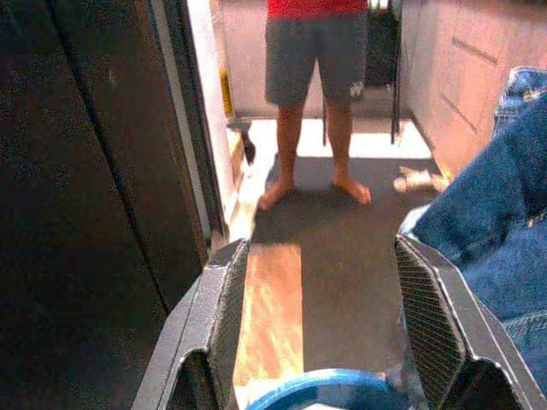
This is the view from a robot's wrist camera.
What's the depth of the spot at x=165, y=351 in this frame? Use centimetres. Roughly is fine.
7 centimetres

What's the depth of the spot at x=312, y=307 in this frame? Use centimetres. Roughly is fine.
104 centimetres

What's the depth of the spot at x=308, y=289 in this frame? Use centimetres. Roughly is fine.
109 centimetres

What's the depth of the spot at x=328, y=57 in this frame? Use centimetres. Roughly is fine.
118 centimetres

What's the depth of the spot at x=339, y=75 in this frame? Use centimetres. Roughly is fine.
122 centimetres

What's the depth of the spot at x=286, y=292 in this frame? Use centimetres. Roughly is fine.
109 centimetres

